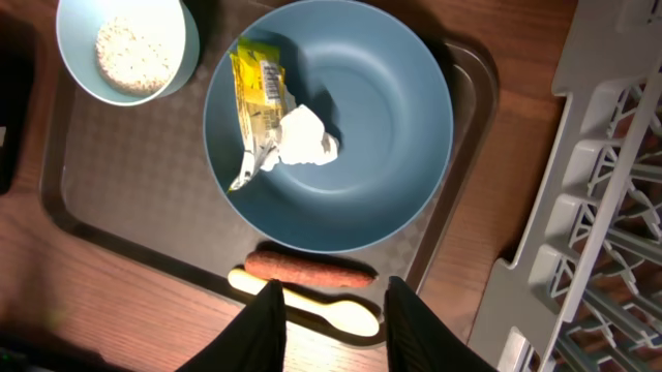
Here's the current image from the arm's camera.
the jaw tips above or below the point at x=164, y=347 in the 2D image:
above
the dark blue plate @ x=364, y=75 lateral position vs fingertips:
right: 3.1 cm
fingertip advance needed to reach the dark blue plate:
24.0 cm
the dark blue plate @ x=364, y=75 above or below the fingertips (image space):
above
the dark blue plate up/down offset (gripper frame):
up: 3.5 cm
